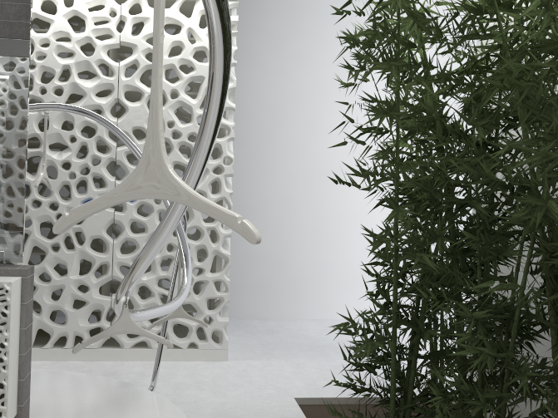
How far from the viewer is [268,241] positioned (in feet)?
28.5

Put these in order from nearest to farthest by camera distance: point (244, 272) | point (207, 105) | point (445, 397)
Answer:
point (207, 105), point (445, 397), point (244, 272)

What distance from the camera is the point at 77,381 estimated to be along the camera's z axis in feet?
16.2

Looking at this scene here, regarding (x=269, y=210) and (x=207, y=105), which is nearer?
(x=207, y=105)

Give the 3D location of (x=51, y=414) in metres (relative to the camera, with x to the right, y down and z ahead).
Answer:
(-1.28, 1.16, 4.17)

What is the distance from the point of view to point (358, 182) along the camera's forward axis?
884 cm

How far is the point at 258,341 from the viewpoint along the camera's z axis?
726cm

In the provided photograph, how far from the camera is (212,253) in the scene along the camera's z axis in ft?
20.8

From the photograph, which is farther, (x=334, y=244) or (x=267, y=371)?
(x=334, y=244)

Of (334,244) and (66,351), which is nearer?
(66,351)

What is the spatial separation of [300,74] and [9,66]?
516cm

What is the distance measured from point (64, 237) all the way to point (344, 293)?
3.79 m

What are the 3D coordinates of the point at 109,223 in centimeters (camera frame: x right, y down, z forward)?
(-144, 13, 623)

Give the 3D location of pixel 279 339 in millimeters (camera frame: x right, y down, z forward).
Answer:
(8, 1308, 7433)

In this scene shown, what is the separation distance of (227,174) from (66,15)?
1.90 meters

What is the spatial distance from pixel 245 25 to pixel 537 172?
575cm

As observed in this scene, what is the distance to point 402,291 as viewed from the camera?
3.79 meters

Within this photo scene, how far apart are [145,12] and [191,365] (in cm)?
301

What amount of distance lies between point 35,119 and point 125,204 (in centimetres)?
102

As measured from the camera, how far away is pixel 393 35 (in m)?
3.40

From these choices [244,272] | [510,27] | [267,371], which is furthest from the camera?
[244,272]

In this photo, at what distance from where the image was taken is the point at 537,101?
8.55ft

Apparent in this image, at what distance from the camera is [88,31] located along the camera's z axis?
6153 millimetres
